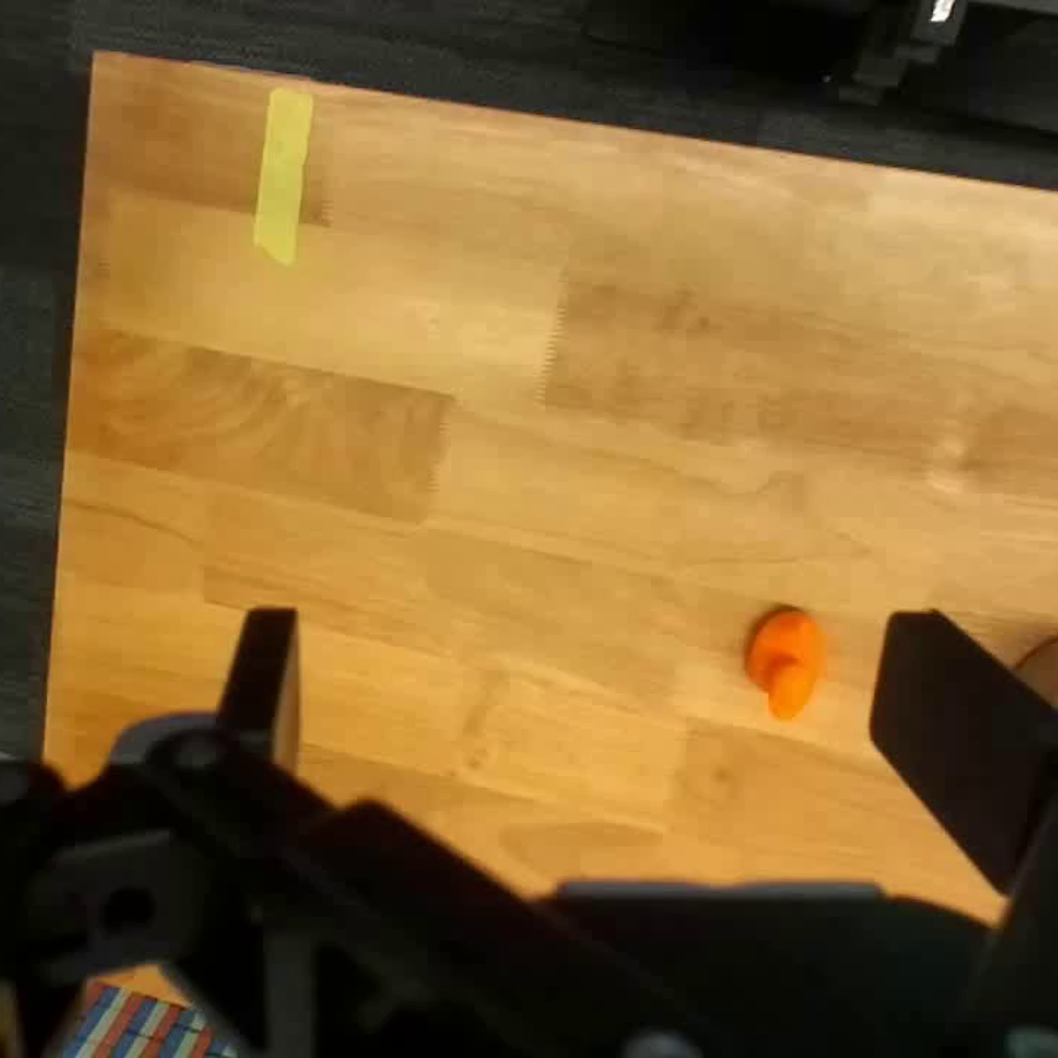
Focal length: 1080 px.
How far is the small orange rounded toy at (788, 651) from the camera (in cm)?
60.0
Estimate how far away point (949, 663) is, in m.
0.140
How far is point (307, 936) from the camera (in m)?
0.091
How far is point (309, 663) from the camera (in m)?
0.666
